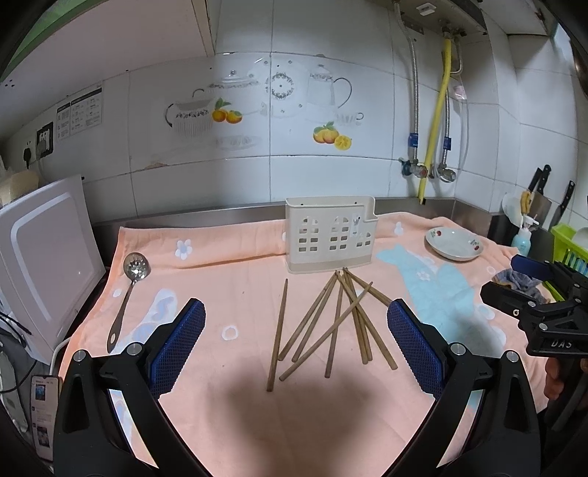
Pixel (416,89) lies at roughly 17.2 in from the camera.
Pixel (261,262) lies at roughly 19.3 in from the camera.
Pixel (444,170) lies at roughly 21.7 in from the camera.
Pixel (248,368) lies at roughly 9.8 in from the camera.
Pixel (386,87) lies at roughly 18.3 in from the camera.
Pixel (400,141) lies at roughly 21.2 in from the camera.
